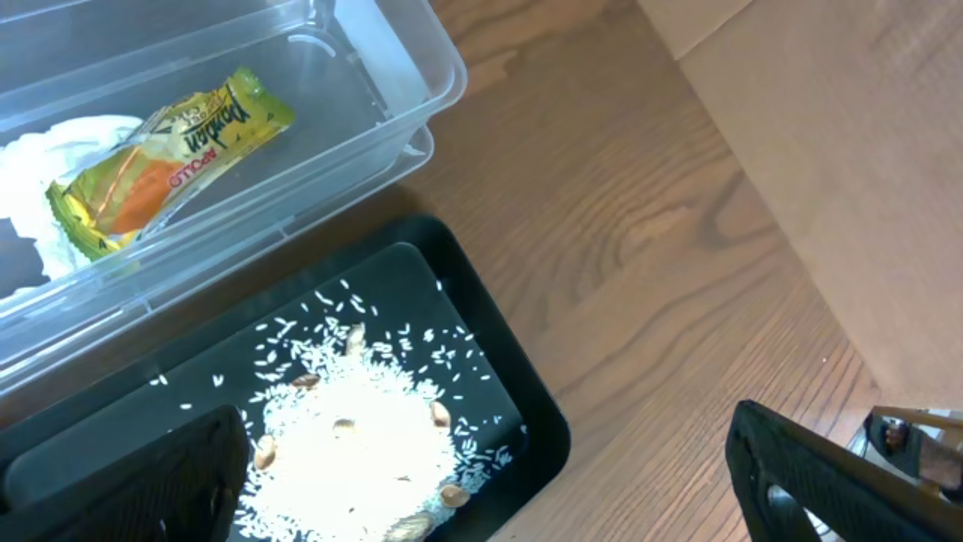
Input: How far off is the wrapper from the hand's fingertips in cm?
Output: Close to 25.6 centimeters.
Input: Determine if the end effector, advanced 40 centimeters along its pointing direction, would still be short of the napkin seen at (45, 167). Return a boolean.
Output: false
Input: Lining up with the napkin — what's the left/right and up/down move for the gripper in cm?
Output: Shift 21.5 centimeters left and 1.7 centimeters up.
